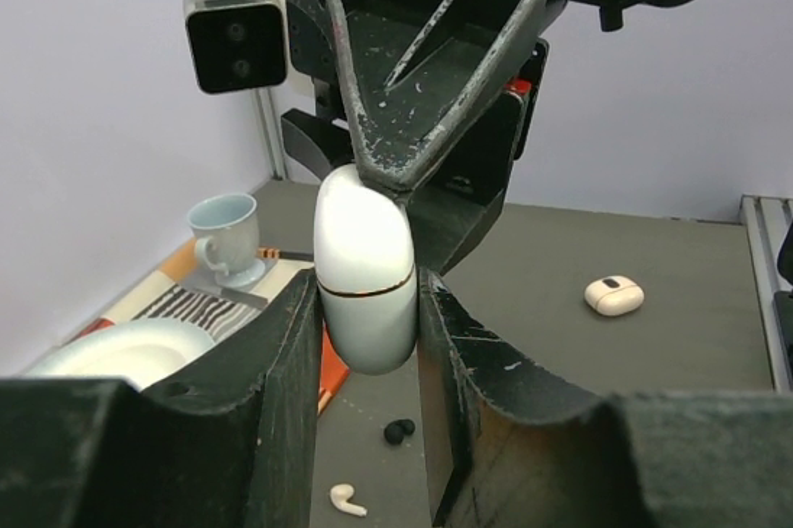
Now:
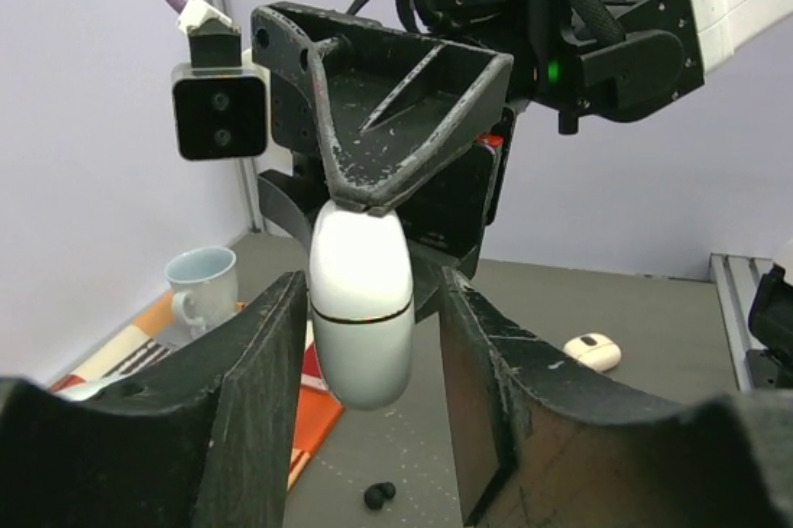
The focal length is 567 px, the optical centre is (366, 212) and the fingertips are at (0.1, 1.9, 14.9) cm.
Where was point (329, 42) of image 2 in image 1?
out of view
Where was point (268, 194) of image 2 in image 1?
[292, 136]
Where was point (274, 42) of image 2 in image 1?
out of view
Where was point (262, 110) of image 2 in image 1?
[280, 38]
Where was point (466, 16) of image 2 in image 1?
out of view
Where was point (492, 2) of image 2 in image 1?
out of view
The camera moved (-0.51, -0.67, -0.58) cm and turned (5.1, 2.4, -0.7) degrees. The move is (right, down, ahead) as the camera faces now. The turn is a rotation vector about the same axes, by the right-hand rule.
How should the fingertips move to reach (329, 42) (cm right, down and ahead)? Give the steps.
Same point in image 1: out of view, so can't triangulate
Depth by eye ≈ 19.4 cm
Right of the camera = (x − centre x) × depth ÷ focal length = (329 − 366) × 19.4 ÷ 567 = -1.3 cm
Down from the camera = (y − centre y) × depth ÷ focal length = (42 − 212) × 19.4 ÷ 567 = -5.8 cm
From the fingertips = (right, down, depth) − fingertips = (-1.3, -5.8, 19.4) − (0.1, 1.9, 14.9) = (-1.4, -7.7, 4.5) cm
Is that point where the fingertips would close? no
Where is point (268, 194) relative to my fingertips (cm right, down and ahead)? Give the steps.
Same point in image 1: (292, 136)
Lens distortion: small
Without the rotation = (292, 136) rotated by (-5.1, -2.4, 0.7) degrees = (269, 186)
Parallax in y = 186 − 194 = -8 px, too small to triangulate
Depth by eye ≈ 24.4 cm
Right of the camera = (x − centre x) × depth ÷ focal length = (268 − 366) × 24.4 ÷ 567 = -4.2 cm
Down from the camera = (y − centre y) × depth ÷ focal length = (194 − 212) × 24.4 ÷ 567 = -0.8 cm
From the fingertips = (right, down, depth) − fingertips = (-4.2, -0.8, 24.4) − (0.1, 1.9, 14.9) = (-4.3, -2.7, 9.5) cm
Is that point where the fingertips would close? no
